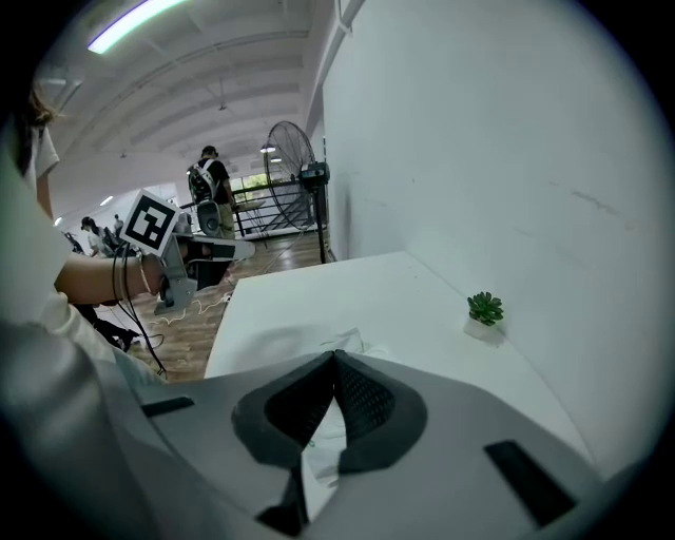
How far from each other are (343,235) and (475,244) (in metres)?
1.20

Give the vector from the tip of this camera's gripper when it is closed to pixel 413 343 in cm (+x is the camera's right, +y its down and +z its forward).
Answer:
(14.7, 7.5, 15.5)

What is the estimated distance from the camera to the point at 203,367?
0.85 meters

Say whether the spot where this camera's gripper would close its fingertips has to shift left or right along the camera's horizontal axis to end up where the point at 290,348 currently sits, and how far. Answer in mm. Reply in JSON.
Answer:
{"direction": "left", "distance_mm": 78}

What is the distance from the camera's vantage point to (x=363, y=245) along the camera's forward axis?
1.00m

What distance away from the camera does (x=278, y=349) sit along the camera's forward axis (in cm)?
26.4

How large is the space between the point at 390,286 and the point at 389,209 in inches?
15.28

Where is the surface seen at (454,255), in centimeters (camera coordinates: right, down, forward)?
(30.6, -4.6, 36.3)

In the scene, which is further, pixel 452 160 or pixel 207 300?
pixel 207 300

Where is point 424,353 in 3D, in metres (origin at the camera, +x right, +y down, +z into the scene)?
(0.151, 0.140, 0.240)

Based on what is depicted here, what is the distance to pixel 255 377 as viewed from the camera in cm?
7.1

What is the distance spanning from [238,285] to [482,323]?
60.1 centimetres

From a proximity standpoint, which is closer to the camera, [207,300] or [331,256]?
[207,300]

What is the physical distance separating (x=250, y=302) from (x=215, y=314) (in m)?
1.38

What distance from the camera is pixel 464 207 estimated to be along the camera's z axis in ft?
0.99

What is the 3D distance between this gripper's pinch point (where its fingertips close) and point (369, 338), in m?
0.20

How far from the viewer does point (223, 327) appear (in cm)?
30.4

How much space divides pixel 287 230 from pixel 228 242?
2995mm

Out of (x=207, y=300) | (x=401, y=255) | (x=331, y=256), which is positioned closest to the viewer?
(x=401, y=255)

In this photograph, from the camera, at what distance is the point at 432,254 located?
44.0 centimetres

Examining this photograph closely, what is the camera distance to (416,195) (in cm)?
45.8

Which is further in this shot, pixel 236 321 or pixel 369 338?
pixel 236 321

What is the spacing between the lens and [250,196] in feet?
8.22

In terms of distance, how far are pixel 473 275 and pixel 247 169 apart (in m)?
4.79

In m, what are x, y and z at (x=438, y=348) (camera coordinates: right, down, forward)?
(0.182, 0.136, 0.245)

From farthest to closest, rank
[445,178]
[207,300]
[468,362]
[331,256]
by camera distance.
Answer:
[331,256], [207,300], [445,178], [468,362]

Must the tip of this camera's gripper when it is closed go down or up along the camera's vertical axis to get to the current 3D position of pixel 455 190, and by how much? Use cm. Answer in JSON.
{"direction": "up", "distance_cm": 25.8}
